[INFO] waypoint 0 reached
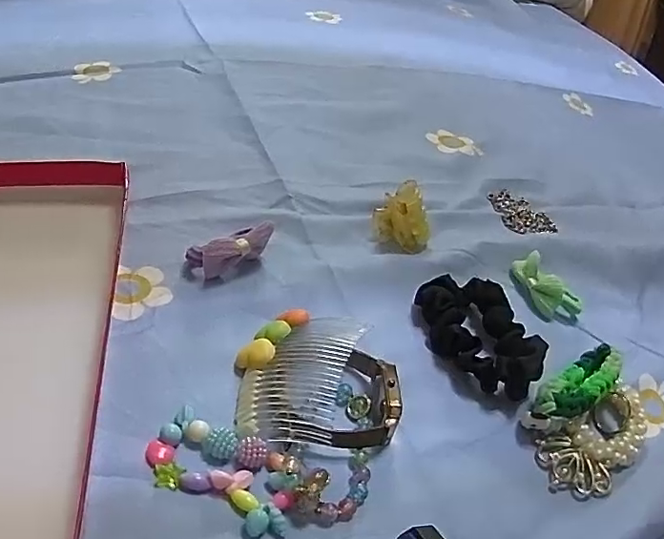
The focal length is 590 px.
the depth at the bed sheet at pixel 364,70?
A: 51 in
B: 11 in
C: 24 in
C: 24 in
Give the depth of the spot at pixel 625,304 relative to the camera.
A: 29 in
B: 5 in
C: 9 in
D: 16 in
D: 16 in
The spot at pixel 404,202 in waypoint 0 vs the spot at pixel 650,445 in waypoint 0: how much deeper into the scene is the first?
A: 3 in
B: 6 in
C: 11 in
A: 3 in
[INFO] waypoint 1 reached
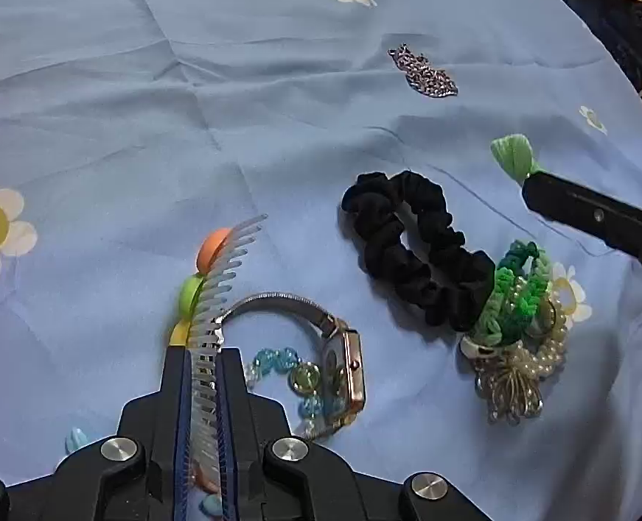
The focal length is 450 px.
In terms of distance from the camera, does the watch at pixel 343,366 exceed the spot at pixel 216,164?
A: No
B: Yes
A: No
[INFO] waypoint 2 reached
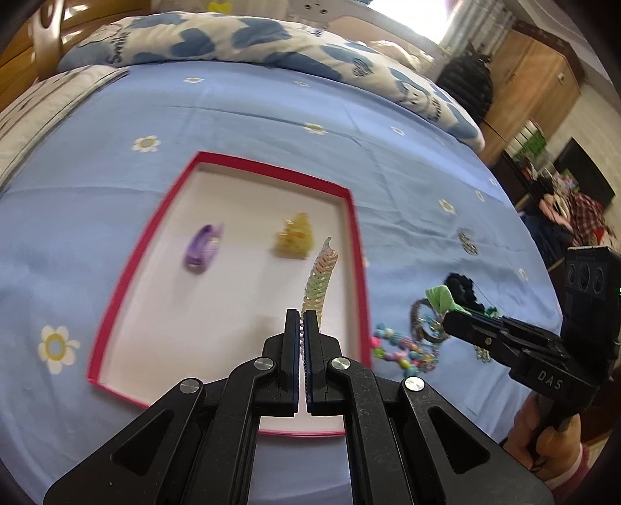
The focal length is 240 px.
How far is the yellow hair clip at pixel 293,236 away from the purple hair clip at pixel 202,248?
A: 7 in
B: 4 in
B: 4 in
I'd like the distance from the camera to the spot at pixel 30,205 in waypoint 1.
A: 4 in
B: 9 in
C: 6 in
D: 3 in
C: 6 in
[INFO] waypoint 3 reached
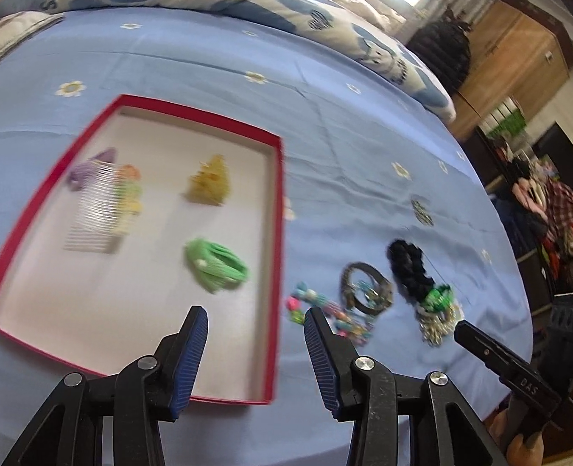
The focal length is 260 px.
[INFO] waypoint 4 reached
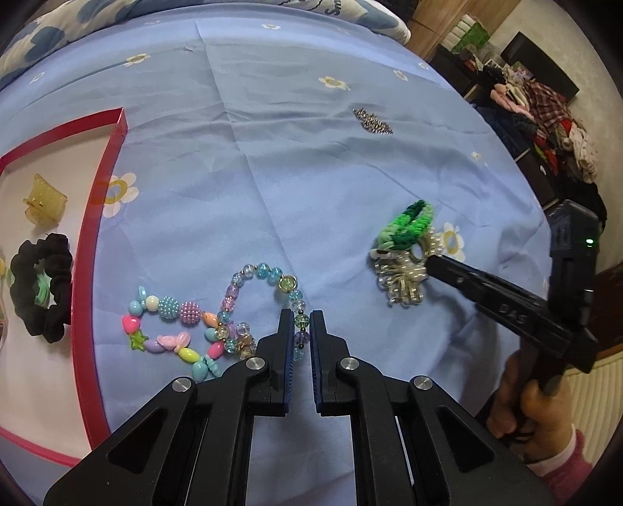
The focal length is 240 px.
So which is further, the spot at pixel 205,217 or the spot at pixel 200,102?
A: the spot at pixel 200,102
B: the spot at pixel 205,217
A: the spot at pixel 200,102
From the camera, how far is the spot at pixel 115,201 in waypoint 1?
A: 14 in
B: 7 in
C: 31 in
B: 7 in
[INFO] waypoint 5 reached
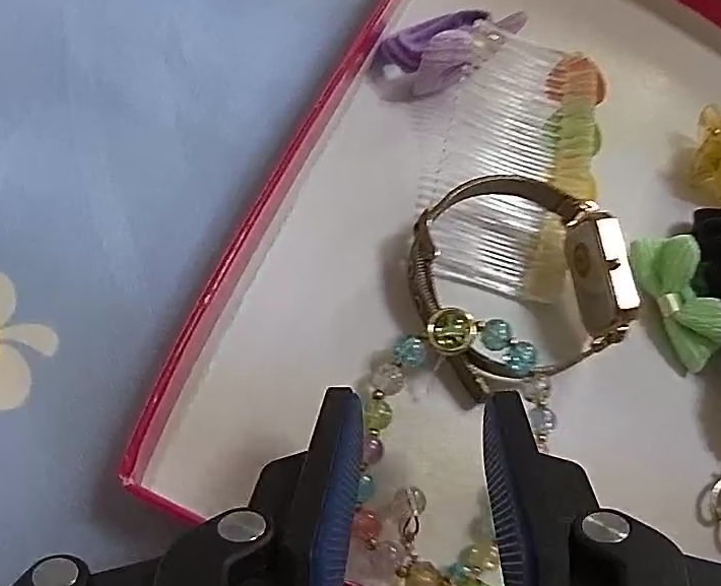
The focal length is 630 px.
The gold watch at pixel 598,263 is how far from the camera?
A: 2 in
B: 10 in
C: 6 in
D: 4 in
C: 6 in
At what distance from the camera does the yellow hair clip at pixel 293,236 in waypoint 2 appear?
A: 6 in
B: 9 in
B: 9 in
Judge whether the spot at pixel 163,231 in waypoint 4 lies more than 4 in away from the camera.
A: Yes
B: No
A: Yes
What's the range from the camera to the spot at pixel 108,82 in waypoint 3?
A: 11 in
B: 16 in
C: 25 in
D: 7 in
A: 11 in
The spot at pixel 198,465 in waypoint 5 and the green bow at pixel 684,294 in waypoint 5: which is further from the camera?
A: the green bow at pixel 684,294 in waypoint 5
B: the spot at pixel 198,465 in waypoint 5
A: the green bow at pixel 684,294 in waypoint 5
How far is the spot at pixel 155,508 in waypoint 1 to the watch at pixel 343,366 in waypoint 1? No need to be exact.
4 in.
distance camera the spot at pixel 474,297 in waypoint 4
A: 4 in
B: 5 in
B: 5 in
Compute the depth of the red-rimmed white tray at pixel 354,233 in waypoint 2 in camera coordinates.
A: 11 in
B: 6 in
A: 11 in
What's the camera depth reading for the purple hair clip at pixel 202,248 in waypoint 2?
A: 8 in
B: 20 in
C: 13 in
A: 8 in
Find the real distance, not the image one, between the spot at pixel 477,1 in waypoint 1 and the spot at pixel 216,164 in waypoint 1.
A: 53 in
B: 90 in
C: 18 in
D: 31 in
C: 18 in
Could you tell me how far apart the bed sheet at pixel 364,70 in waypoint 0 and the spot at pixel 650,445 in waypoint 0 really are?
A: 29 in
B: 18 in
B: 18 in
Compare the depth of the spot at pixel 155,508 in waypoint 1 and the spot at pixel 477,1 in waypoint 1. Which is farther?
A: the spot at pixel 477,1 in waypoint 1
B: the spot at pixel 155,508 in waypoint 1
A: the spot at pixel 477,1 in waypoint 1
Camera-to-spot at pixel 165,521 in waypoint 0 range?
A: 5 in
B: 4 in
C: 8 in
C: 8 in
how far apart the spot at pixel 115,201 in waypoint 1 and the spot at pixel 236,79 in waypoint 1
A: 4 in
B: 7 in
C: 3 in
A: 4 in
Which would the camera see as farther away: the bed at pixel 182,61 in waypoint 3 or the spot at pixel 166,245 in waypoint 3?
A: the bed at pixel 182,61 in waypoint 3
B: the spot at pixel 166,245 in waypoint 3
A: the bed at pixel 182,61 in waypoint 3
